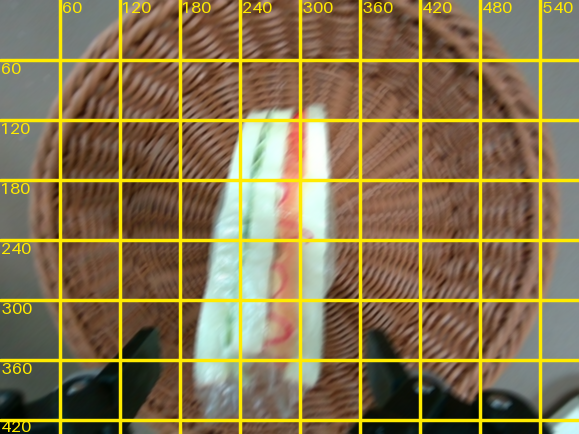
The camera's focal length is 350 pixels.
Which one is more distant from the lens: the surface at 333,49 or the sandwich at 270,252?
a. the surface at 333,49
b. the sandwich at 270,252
a. the surface at 333,49

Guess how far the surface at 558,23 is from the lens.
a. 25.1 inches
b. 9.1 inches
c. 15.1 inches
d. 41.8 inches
b. 9.1 inches

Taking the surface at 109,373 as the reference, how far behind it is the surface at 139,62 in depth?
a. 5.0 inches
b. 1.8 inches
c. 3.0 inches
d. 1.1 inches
c. 3.0 inches

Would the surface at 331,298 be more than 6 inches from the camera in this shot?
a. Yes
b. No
a. Yes

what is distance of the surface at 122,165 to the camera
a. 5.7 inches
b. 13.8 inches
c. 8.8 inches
c. 8.8 inches

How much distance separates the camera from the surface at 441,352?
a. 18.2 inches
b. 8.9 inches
b. 8.9 inches

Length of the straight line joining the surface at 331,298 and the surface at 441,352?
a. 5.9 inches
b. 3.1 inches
b. 3.1 inches

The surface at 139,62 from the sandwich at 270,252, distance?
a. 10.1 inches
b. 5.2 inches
b. 5.2 inches

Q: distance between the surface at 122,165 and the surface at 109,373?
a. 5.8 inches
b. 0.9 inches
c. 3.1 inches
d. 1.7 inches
a. 5.8 inches

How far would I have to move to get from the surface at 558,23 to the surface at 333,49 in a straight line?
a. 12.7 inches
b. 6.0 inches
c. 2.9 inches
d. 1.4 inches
b. 6.0 inches

